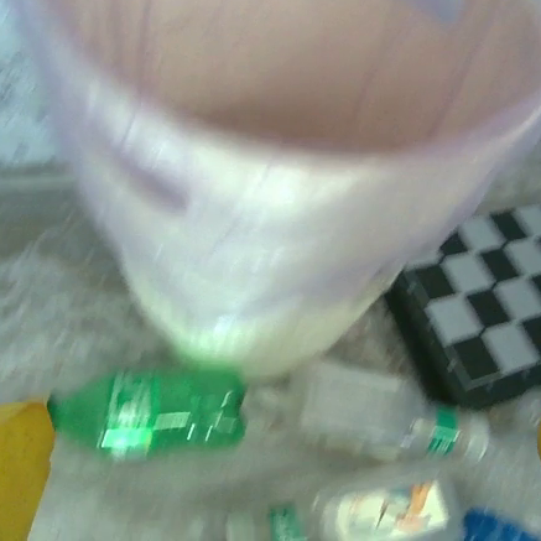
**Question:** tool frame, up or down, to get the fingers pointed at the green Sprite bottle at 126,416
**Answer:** down

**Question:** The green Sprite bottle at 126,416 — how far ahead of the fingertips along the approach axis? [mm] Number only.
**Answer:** 182

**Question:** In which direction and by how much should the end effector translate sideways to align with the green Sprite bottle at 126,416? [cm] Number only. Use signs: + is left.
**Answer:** +11.4

